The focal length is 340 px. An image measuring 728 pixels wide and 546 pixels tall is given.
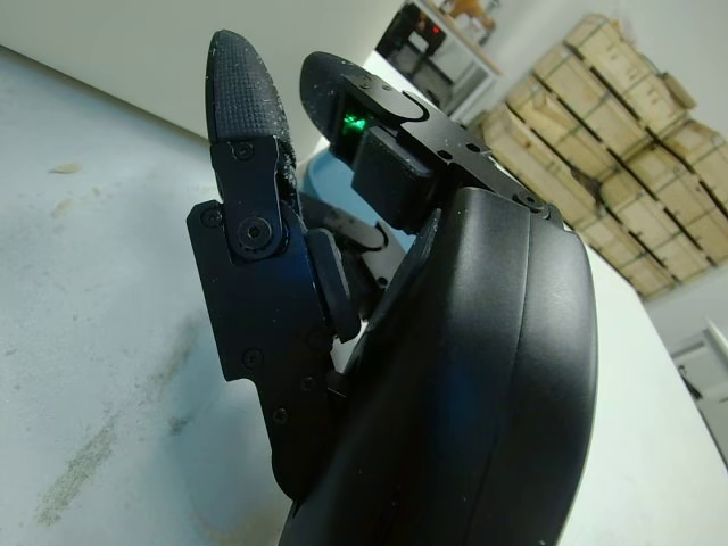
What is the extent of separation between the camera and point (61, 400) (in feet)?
0.25

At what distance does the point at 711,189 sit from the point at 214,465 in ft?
12.13

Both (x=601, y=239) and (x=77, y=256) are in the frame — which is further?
(x=601, y=239)

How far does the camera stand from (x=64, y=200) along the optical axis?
0.344ft

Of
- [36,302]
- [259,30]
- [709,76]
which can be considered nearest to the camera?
[36,302]

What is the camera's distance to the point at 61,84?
0.13m

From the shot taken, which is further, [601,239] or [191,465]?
[601,239]

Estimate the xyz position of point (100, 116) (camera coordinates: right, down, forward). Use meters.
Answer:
(-0.100, -0.060, 0.134)

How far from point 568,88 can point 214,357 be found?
347.3cm

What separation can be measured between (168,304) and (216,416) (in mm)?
37

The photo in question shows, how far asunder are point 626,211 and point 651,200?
17.4 cm

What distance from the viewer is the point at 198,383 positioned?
0.10 m

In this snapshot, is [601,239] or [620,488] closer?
[620,488]

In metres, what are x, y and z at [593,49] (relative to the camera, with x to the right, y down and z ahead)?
(1.877, -1.695, 2.612)

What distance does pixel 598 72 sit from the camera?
2635mm

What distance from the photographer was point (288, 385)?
75 millimetres

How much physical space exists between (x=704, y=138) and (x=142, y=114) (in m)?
3.64

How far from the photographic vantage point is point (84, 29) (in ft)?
0.41

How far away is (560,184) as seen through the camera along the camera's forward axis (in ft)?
8.61

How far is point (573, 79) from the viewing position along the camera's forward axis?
2.68 meters

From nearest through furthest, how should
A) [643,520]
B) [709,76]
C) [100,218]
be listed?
1. [100,218]
2. [643,520]
3. [709,76]

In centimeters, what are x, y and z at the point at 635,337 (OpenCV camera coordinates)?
(38.9, 9.6, 46.4)

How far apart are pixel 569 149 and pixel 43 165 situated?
3.43 metres
